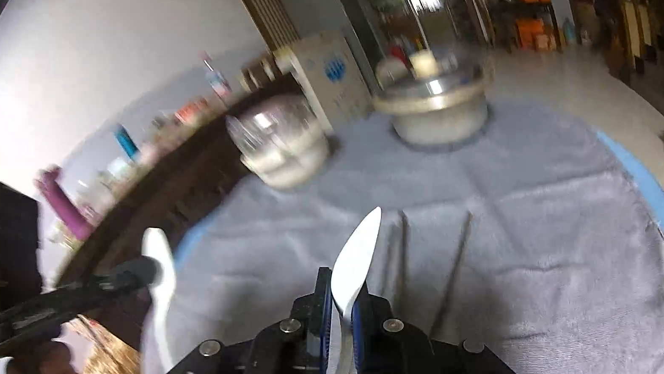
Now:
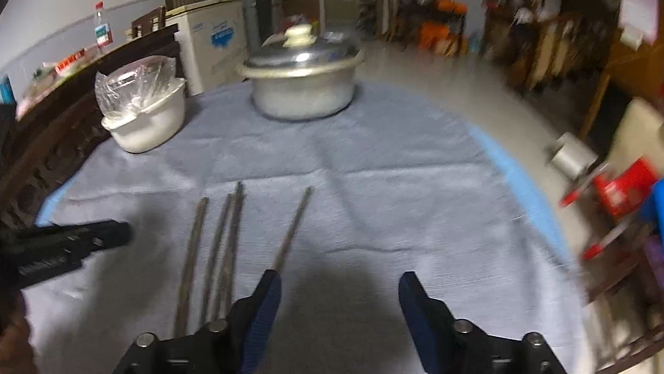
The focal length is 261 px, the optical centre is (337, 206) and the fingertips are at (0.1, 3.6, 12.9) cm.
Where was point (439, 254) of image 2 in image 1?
[587, 268]
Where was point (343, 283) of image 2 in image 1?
[510, 303]
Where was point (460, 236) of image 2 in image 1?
[603, 249]
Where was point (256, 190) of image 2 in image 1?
[417, 219]
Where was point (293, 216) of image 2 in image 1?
[457, 242]
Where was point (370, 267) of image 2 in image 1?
[532, 286]
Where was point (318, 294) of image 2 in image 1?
[488, 315]
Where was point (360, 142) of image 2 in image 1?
[505, 163]
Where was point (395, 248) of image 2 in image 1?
[551, 266]
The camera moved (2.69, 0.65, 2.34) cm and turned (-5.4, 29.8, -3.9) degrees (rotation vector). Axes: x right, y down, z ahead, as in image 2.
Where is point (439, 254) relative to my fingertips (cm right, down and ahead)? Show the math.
Match in image 1: (587, 268)
Lens distortion: too large to triangulate
Estimated depth ≈ 22.7 cm
Right of the camera ≈ 9.4 cm
Down from the camera ≈ 4.4 cm
From the fingertips = (right, down, depth) - fingertips = (9.4, 4.4, 22.7) - (0.1, 3.6, 12.9) = (9.3, 0.8, 9.8) cm
Would closing now pinch that exact spot? no
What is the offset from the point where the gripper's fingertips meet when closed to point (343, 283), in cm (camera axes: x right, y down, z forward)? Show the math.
Match in image 1: (510, 303)
Lens distortion: too large to triangulate
Estimated depth ≈ 21.0 cm
Right of the camera ≈ 0.4 cm
Down from the camera ≈ 6.4 cm
From the fingertips = (right, down, depth) - fingertips = (0.4, 6.4, 21.0) - (0.1, 3.6, 12.9) = (0.3, 2.8, 8.1) cm
Would closing now pinch that exact spot? no
